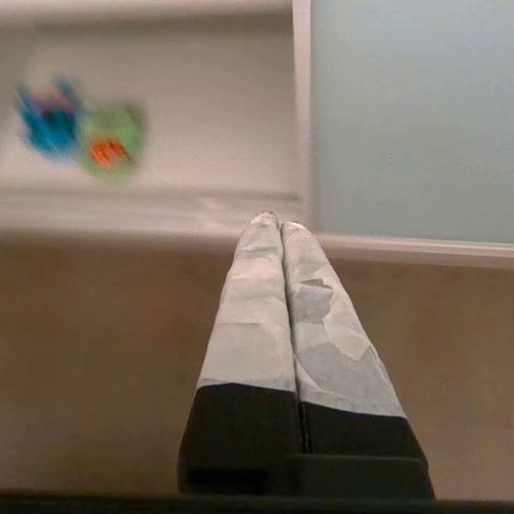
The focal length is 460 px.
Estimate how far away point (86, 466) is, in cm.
88.9
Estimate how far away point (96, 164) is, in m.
0.983
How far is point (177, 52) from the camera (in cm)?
112.6
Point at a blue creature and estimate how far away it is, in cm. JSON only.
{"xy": [52, 111], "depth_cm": 101.7}
